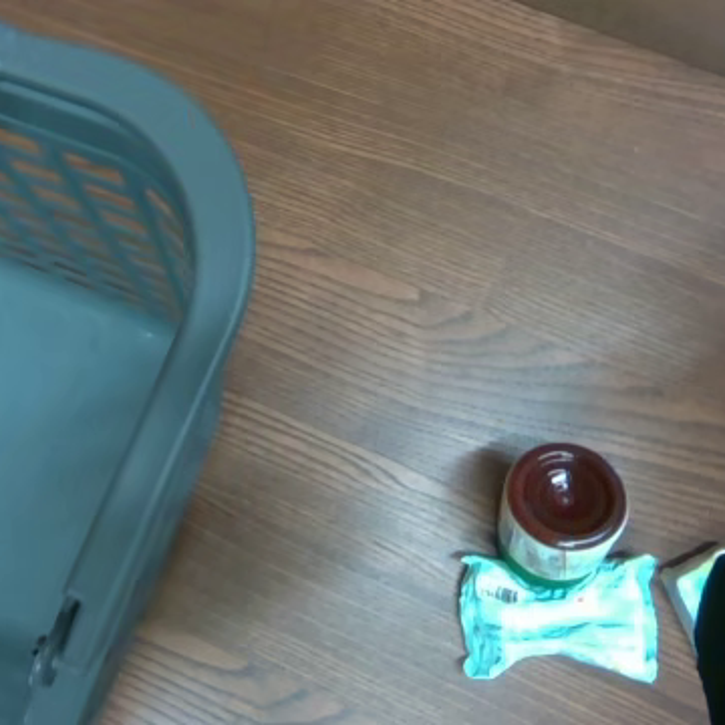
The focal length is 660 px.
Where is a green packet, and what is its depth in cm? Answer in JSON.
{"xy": [587, 621], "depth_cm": 40.9}
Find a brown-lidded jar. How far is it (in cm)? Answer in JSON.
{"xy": [564, 512], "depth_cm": 36.2}
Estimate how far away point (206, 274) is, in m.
0.193
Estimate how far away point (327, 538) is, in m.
0.449
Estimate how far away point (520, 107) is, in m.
0.504
